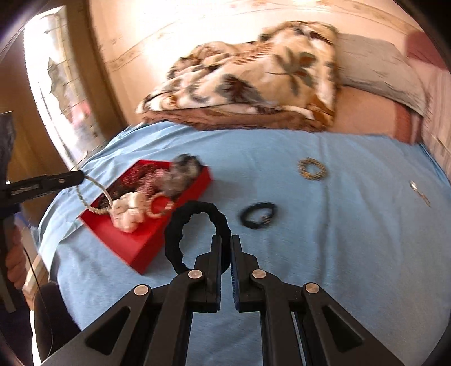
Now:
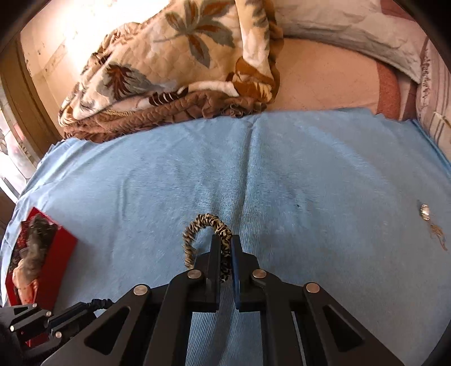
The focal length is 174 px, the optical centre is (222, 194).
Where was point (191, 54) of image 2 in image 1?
[290, 87]
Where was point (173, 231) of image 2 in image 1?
[294, 175]
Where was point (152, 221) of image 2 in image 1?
[280, 171]
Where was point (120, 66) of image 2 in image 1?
[239, 80]
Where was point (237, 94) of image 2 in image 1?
[313, 118]
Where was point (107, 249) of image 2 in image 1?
[249, 183]
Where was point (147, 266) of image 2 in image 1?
[283, 188]
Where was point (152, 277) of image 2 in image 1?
[287, 192]
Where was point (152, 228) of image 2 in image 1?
[281, 174]
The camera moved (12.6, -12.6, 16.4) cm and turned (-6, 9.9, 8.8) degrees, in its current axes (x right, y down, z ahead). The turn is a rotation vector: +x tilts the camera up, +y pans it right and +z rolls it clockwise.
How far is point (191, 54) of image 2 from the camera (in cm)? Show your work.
Same point in image 1: (290, 87)
Lens distortion: too large to triangulate
Depth by eye ≈ 22.1 cm
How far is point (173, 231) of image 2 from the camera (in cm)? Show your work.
Same point in image 1: (294, 175)
Lens distortion: too large to triangulate
Depth by eye ≈ 16.7 cm
